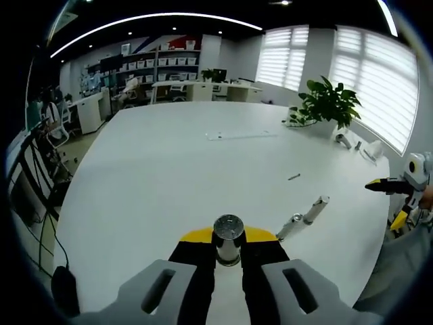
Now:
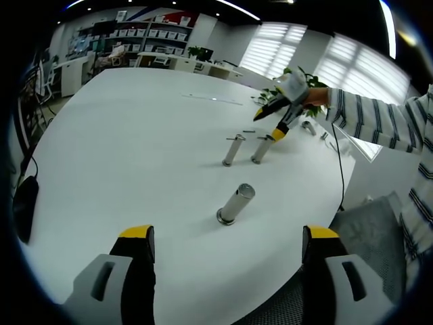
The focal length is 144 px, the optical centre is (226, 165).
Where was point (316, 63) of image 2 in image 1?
[329, 62]
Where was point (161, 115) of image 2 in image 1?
[192, 179]
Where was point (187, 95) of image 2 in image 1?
[216, 137]
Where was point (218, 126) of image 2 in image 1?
[260, 180]
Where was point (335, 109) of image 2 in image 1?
moved
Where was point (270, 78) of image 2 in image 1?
[289, 87]
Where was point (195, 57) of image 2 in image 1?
[210, 79]
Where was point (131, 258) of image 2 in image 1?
on the gripper
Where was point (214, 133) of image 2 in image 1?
[259, 194]
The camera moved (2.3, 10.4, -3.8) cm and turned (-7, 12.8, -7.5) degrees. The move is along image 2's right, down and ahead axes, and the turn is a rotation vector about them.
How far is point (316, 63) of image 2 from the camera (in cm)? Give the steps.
Match in image 1: (329, 62)
Lens distortion: too large to triangulate
Depth by eye ≈ 182.7 cm
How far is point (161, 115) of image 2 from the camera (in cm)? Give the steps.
Match in image 1: (192, 179)
Lens distortion: too large to triangulate
Depth by eye ≈ 31.4 cm
